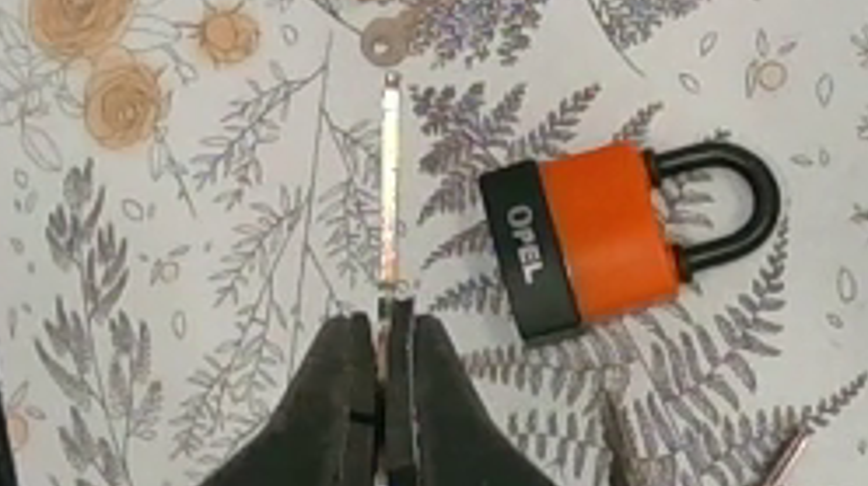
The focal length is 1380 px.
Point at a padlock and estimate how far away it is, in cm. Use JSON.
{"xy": [582, 243], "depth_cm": 34.2}
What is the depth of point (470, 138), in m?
0.384
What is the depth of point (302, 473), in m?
0.098
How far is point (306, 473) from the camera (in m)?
0.098
